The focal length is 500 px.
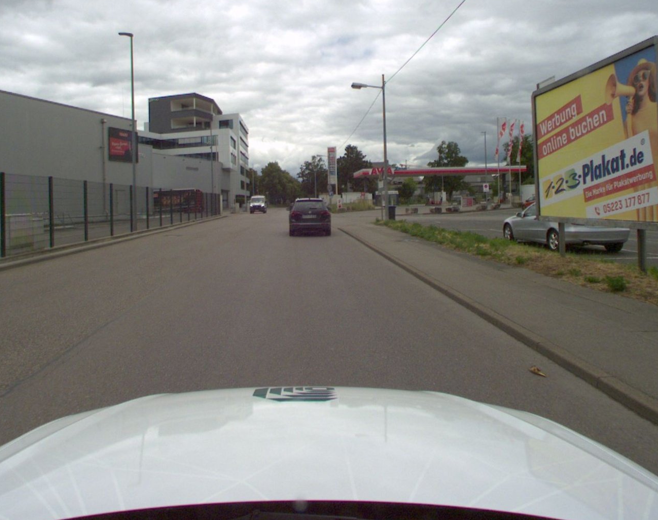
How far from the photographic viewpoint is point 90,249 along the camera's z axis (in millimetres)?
15784

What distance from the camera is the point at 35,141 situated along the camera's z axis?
3489cm

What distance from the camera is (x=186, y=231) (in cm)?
2580

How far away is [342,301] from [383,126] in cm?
2069

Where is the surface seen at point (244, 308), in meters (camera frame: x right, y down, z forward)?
(-1.26, 0.67, 7.28)

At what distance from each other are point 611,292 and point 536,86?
5.06m

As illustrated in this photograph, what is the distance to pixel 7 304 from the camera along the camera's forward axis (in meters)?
7.38

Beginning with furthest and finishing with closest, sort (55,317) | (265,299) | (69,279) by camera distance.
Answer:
(69,279) → (265,299) → (55,317)

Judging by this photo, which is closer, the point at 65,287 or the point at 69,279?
the point at 65,287

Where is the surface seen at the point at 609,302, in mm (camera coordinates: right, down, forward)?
(3649, 511, 7058)

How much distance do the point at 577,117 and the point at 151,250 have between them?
481 inches

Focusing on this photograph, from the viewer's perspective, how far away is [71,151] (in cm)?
3824

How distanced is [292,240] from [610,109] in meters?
12.6

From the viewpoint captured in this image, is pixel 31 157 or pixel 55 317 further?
pixel 31 157

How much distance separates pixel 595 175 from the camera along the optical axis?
29.7 ft

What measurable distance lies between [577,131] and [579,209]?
1440mm

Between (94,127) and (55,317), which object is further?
(94,127)

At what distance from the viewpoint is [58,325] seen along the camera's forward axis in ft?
20.5

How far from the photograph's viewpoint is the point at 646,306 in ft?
22.2

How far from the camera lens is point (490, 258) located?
12039 mm

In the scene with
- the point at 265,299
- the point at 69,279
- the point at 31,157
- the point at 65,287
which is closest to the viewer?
the point at 265,299

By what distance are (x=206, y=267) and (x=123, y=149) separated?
37761 mm

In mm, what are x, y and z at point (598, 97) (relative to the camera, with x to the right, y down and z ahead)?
(4591, -2796, 8750)
